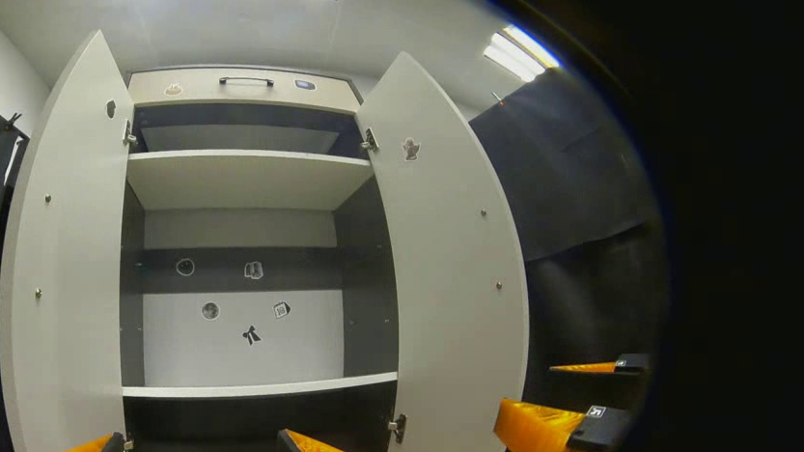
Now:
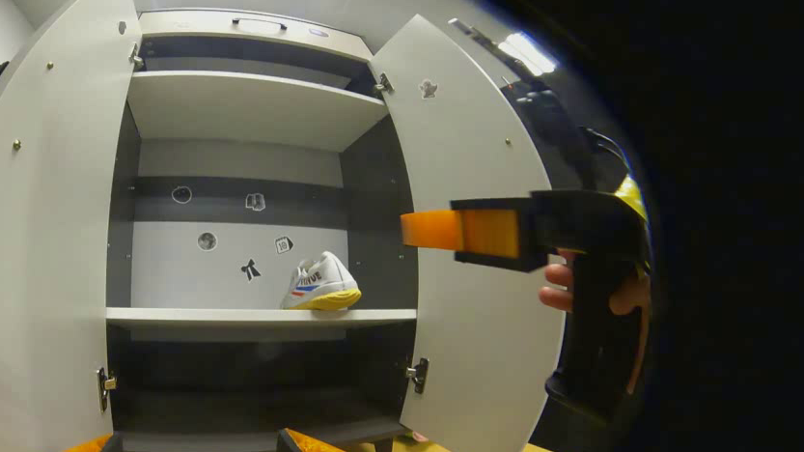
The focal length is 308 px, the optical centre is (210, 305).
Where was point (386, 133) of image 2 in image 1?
[373, 196]
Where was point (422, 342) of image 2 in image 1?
[401, 400]
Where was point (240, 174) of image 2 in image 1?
[238, 242]
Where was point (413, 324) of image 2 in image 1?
[394, 385]
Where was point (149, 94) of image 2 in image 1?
[146, 172]
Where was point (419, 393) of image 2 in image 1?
[399, 443]
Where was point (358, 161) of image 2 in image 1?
[349, 222]
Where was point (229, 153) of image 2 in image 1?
[227, 221]
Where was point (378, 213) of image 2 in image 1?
[369, 275]
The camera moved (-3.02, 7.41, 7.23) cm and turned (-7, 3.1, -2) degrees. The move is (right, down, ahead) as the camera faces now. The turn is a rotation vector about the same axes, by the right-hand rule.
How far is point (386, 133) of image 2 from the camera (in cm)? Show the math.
In image 1: (373, 196)
Lens distortion: too large to triangulate
Depth by eye ~ 43.1 cm
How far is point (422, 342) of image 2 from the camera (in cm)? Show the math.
In image 1: (401, 400)
Lens distortion: too large to triangulate
Depth by eye ~ 38.4 cm
